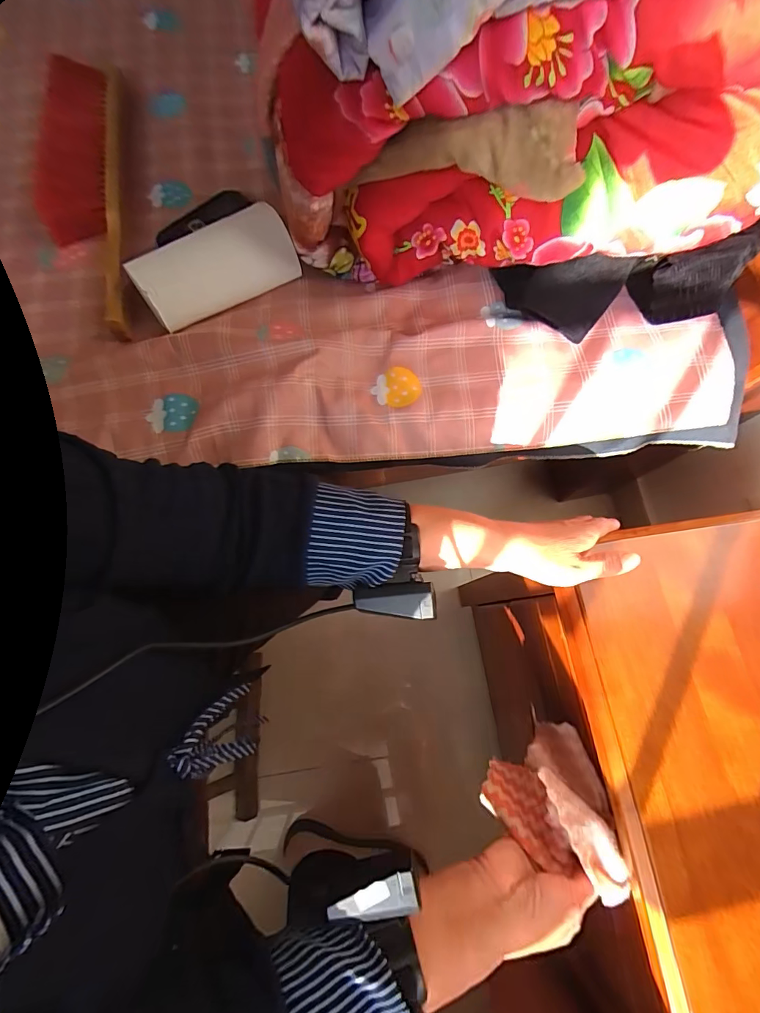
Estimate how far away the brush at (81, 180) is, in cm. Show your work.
Edge pixels: (110, 68), (119, 340)
True size across the line of sight ≈ 30.9 cm
Size in pixels = √((119 - 110)² + (340 - 68)²) = 272 px
Focal length ≈ 410 px
Depth = focal length · true size / size in pixels = 410 · 30.9 / 272 = 46.6 cm
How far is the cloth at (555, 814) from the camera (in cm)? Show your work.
Edge pixels: (491, 760), (619, 906)
True size across the line of sight ≈ 18.5 cm
Size in pixels = √((619 - 491)² + (906 - 760)²) = 194 px
Depth = focal length · true size / size in pixels = 410 · 18.5 / 194 = 39.1 cm
